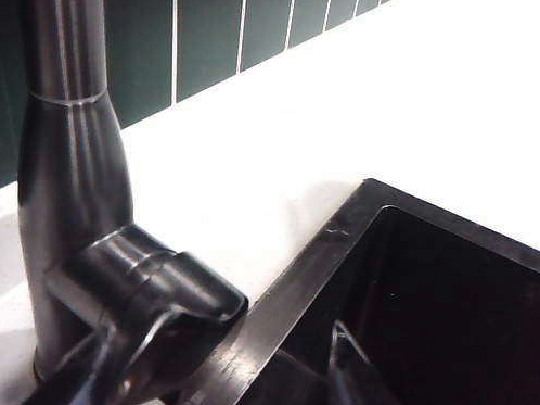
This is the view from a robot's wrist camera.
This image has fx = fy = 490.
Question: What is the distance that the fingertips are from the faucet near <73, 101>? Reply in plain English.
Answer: Measured at the fingertips, my distance to the faucet near <73, 101> is 10.0 centimetres.

